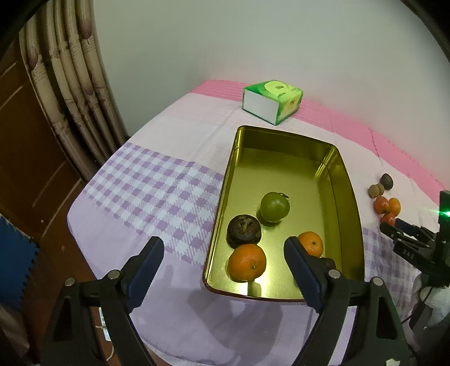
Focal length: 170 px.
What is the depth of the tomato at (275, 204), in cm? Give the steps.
Physical size ≈ 3.7 cm
Endpoints: (275, 192), (275, 222)
Size in pixels = 222 - 192 = 30 px
Distance from the camera = focal length · physical size / size in pixels = 170 · 3.7 / 30 = 21.0 cm
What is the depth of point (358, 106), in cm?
36.3
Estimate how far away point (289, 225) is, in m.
0.216
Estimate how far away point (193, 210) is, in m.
0.225
